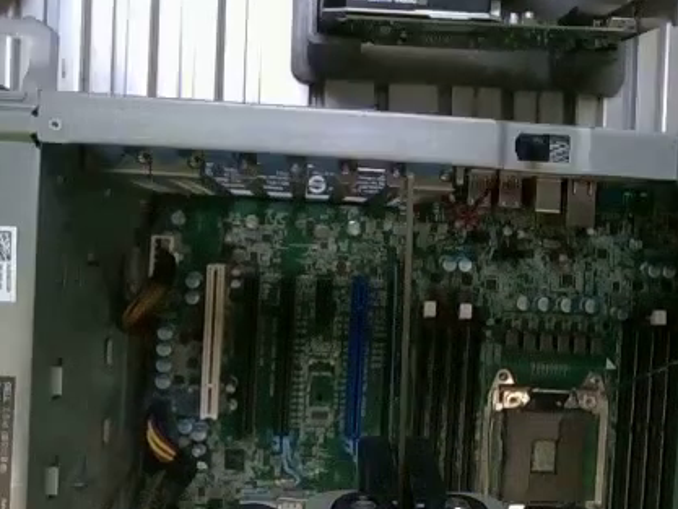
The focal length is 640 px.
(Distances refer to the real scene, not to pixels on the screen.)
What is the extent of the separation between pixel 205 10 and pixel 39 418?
0.845ft

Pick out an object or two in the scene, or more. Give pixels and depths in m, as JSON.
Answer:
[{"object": "socket", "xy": [547, 436], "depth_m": 0.379}, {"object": "ram", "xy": [426, 381], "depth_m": 0.374}]

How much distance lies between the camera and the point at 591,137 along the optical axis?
22.7 cm

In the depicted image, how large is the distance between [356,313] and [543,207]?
120 mm

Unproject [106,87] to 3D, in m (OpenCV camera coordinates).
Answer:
(-0.137, -0.099, 0.380)

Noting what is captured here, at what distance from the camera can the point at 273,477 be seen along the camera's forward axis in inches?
14.62

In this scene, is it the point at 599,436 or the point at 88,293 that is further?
the point at 599,436

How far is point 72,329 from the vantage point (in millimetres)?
259

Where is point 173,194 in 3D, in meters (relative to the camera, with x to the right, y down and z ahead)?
(-0.094, -0.034, 0.366)

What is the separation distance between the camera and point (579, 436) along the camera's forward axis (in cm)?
38.1

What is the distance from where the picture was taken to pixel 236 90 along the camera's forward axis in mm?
385

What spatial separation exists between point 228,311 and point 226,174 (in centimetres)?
12.1

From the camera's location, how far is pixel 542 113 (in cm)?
40.1

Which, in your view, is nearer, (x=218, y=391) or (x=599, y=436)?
(x=218, y=391)

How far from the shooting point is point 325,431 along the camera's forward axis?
37.3 cm

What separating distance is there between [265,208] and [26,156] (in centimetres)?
16.5

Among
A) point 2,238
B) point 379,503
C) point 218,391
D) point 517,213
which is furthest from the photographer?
point 517,213

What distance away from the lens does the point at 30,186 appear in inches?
8.61
